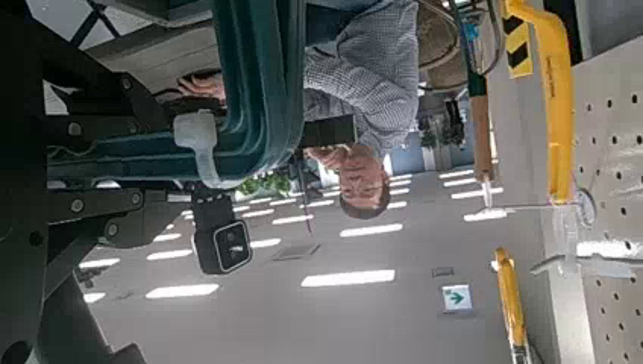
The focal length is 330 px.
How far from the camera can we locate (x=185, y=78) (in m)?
0.89

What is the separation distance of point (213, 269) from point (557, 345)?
2.23 meters

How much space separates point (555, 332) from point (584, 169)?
6.619ft

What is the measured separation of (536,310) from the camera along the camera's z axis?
82.69 inches

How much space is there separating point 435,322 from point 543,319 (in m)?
1.02

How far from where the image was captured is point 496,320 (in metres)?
2.70

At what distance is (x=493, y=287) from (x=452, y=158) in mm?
4679

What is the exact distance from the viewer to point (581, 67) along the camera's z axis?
0.934ft

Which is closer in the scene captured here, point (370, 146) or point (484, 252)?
point (370, 146)

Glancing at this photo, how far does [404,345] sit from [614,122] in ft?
9.24

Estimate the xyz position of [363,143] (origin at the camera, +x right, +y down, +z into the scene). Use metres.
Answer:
(0.134, -0.144, 1.114)

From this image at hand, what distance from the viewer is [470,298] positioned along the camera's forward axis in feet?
10.04

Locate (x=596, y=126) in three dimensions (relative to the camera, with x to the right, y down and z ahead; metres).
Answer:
(0.233, -0.051, 0.278)

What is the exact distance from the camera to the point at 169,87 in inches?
36.40

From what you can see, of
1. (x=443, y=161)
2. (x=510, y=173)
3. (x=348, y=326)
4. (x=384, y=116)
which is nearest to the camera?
(x=384, y=116)

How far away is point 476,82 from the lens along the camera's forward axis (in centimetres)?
32.8

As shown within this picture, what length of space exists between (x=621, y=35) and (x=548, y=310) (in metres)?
2.09

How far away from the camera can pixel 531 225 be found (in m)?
1.94

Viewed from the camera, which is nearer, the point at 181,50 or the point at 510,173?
the point at 181,50

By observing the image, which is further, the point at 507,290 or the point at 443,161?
the point at 443,161

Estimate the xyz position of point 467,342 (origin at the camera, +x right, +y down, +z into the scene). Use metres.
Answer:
(1.121, 1.217, 2.542)

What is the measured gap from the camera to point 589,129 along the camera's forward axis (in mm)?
289

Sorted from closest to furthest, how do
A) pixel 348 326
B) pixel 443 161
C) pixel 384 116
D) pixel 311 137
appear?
pixel 311 137, pixel 384 116, pixel 348 326, pixel 443 161
